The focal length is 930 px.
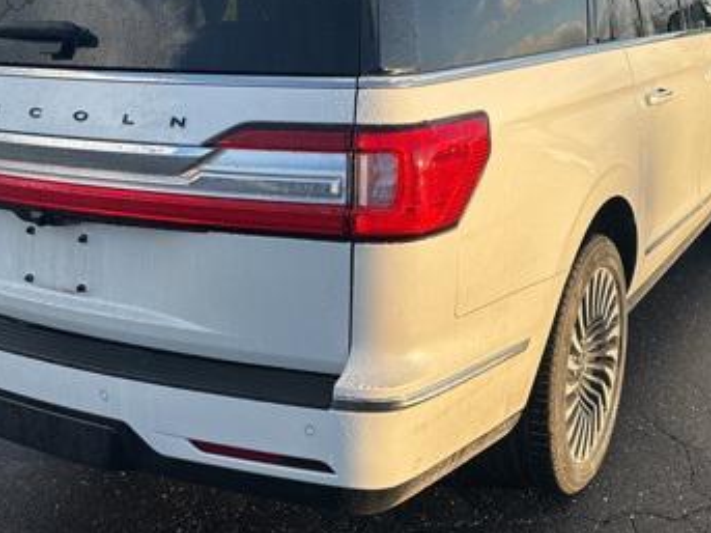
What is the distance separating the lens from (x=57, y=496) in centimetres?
308

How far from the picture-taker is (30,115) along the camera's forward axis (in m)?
2.22

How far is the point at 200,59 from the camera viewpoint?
6.88 feet

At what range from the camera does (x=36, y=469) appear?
3239mm

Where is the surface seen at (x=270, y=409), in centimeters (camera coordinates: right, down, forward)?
(-19, 31, 206)

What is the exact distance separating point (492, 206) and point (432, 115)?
31 centimetres

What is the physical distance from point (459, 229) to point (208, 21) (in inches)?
29.7

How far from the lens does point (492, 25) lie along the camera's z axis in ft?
7.93

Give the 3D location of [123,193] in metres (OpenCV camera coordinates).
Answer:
(-0.53, -0.17, 2.11)

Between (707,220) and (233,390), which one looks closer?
(233,390)

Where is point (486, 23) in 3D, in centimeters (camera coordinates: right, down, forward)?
(34, -63, 239)

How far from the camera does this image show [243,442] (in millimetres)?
2112

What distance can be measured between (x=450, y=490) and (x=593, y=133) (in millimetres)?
1244

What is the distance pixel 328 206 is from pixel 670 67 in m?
2.19

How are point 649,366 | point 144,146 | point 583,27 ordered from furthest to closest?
point 649,366 → point 583,27 → point 144,146

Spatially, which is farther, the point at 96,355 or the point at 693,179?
the point at 693,179

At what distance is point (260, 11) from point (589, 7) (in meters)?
1.39

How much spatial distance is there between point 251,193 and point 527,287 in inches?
32.6

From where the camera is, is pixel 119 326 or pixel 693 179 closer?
pixel 119 326

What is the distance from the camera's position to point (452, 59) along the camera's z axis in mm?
2195

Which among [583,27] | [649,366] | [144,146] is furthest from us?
[649,366]

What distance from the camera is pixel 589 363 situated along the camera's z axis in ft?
10.1

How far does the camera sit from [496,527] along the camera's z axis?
9.59 feet
